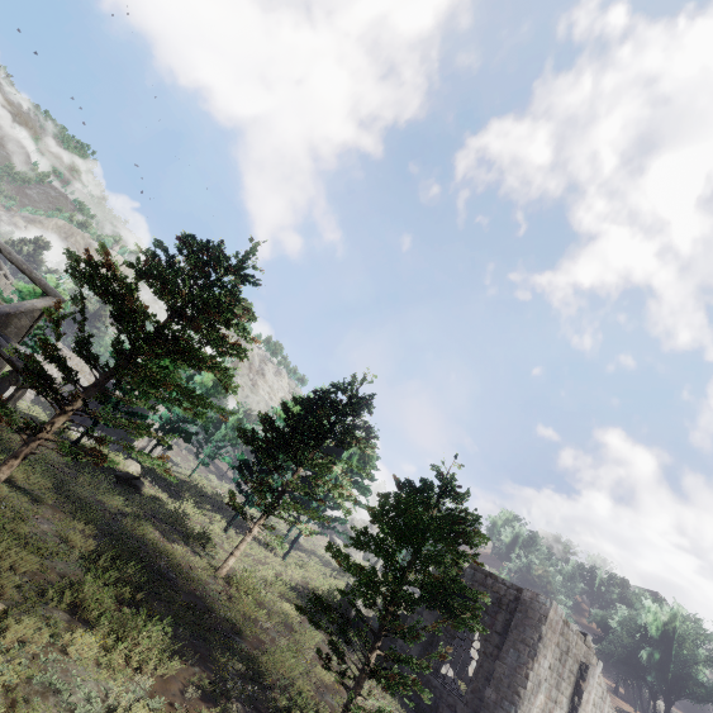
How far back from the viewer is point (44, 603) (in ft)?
30.4

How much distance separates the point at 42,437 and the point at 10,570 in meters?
3.35

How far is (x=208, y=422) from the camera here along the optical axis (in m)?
34.0

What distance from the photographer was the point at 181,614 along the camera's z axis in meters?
12.6

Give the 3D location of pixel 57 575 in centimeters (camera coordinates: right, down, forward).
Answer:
(-749, 549, 1052)

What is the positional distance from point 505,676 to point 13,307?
80.6 feet

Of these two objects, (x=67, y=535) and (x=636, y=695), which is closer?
(x=67, y=535)

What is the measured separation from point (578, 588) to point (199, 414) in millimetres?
91799

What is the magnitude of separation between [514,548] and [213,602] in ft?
252

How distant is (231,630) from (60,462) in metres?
13.4

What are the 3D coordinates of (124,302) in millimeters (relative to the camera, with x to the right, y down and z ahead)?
(-6968, -1650, 12345)

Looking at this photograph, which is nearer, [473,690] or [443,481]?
[443,481]

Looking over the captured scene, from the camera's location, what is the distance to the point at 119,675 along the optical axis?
8.59 m

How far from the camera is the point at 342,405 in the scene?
71.5 ft

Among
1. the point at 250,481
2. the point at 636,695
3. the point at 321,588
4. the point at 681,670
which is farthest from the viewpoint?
the point at 636,695

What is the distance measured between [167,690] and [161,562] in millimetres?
6995

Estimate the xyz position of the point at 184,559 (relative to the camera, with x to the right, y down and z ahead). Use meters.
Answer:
(-7.25, 8.55, 17.55)

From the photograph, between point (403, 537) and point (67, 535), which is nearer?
point (403, 537)

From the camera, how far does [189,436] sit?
3344 cm

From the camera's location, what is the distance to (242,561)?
22.7 meters

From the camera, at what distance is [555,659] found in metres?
17.5

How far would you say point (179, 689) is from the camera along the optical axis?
31.1ft

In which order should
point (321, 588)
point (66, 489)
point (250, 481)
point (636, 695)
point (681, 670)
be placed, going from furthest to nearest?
point (636, 695), point (681, 670), point (321, 588), point (250, 481), point (66, 489)
